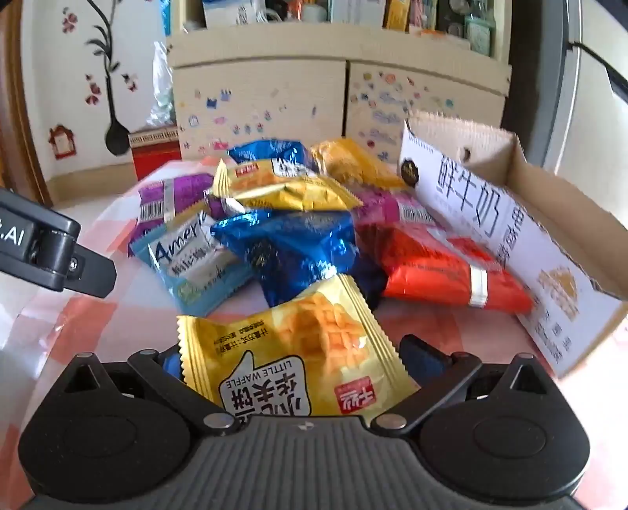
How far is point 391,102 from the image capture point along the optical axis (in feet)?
1.204

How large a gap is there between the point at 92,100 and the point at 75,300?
1.063 meters

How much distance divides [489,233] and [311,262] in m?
0.141

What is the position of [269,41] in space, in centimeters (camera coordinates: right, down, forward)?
(-5.1, -31.6, 31.5)

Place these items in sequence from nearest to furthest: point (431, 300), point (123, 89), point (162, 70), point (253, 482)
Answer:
point (253, 482) → point (431, 300) → point (162, 70) → point (123, 89)

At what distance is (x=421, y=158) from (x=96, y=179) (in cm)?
122.7

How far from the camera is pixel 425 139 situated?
0.292m

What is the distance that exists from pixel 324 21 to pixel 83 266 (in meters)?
0.435

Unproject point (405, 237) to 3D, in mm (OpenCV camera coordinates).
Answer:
(56, -17, 156)

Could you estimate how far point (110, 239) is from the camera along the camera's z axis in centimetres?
22.9

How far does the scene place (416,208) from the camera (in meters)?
0.224

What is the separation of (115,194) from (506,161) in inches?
49.03

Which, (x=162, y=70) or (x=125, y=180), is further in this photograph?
(x=125, y=180)

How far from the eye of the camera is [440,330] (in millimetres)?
159

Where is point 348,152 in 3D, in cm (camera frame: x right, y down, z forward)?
(4.5, -12.2, 29.1)

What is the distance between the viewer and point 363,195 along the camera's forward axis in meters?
0.253

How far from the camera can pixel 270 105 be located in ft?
1.241

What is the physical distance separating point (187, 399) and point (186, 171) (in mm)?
381

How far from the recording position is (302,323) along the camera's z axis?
10.6 centimetres

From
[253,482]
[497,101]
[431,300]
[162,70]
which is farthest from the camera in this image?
[162,70]

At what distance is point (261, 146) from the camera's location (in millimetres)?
244

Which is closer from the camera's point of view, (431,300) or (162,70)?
(431,300)

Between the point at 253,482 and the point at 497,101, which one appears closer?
the point at 253,482
